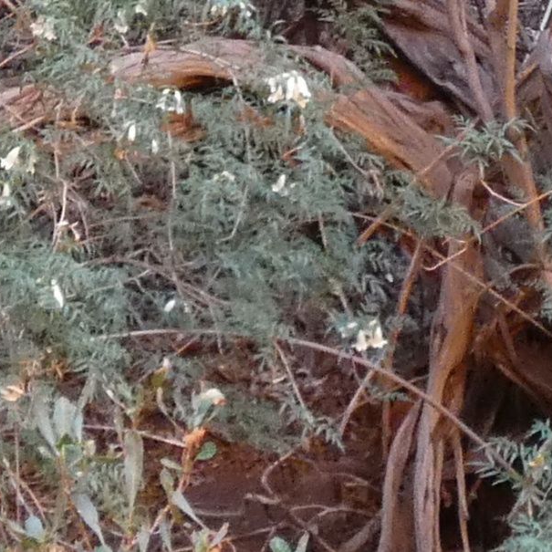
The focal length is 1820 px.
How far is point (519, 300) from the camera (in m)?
2.337
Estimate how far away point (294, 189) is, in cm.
209.1
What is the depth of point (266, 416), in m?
2.290
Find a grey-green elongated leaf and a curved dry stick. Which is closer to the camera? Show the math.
Grey-green elongated leaf: pixel (132, 465), depth ≈ 158.2 cm
Curved dry stick: pixel (344, 357), depth ≈ 224.6 cm
Comparison: 158.2 < 224.6
Closer to the camera: grey-green elongated leaf
